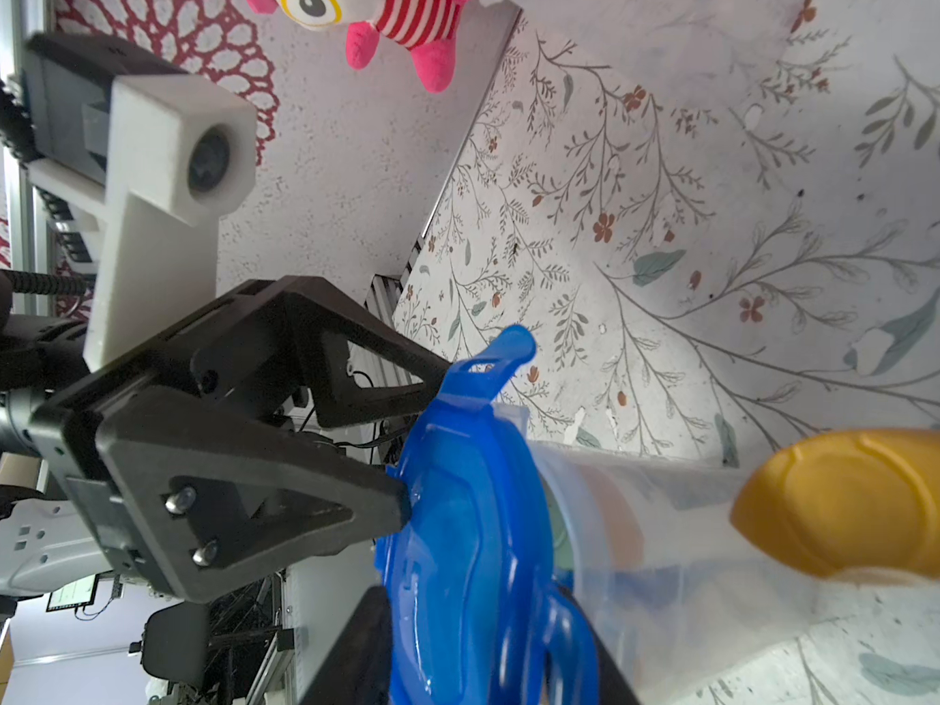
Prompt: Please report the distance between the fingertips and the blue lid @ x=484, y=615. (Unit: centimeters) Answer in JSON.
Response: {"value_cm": 0.5}

